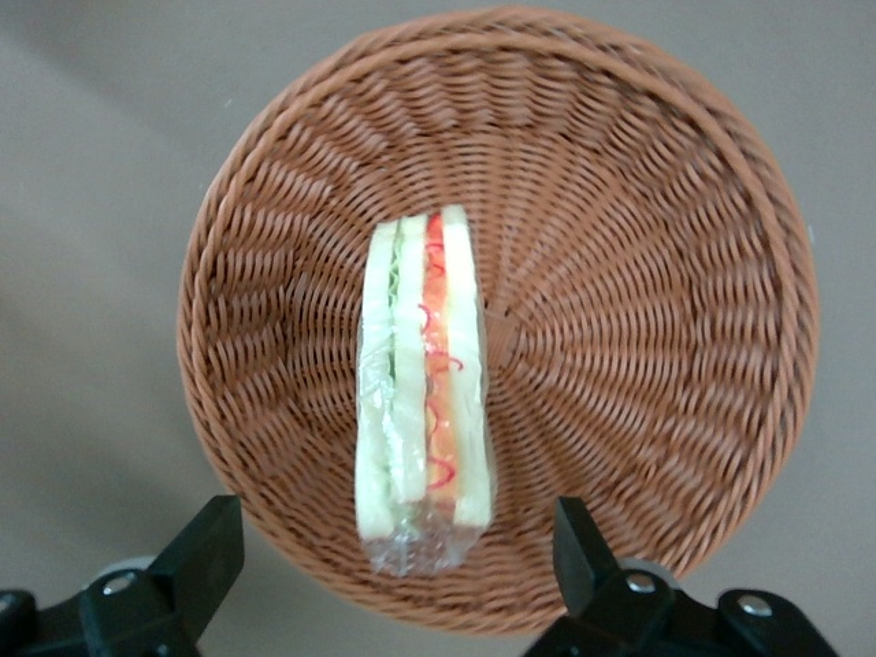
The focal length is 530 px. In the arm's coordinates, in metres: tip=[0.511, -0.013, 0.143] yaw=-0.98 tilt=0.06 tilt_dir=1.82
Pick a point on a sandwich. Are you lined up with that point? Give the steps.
Sandwich: pixel (418, 390)
Where the gripper would land: (409, 481)
Gap right in the image ~ 0.001 m
Gap up in the image ~ 0.026 m
Image right, in the arm's axes = (cos(yaw), sin(yaw)) = (cos(-0.98), sin(-0.98)) = (0.557, -0.830)
Image up, in the arm's axes = (-sin(yaw), cos(yaw)) = (0.830, 0.557)
Move = gap right * image right + gap up * image up = 0.001 * (0.557, -0.830) + 0.026 * (0.830, 0.557) = (0.022, 0.014) m
Target = tip + move = (0.511, -0.013) + (0.022, 0.014) = (0.533, 0.001) m
Distance to move = sqrt(0.022**2 + 0.014**2) = 0.026 m
Lined up (within 0.02 m)? 0.026 >= 0.02, so no
